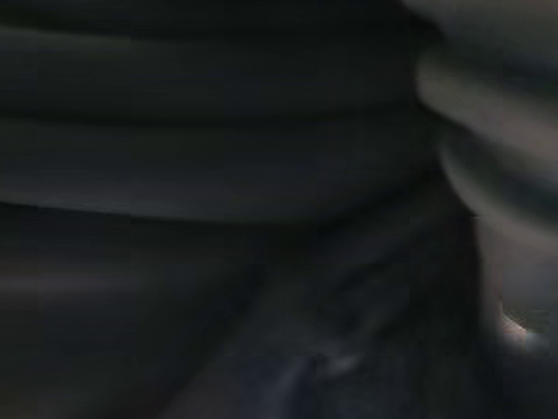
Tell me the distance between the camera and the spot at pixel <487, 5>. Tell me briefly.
It's about 52 mm away.
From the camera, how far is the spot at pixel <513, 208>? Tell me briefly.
The depth is 60 mm.
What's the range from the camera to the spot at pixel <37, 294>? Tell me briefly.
Looks like 88 mm.
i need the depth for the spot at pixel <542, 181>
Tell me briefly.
Close to 57 mm.
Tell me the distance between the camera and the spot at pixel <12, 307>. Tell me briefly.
Estimated at 90 mm.
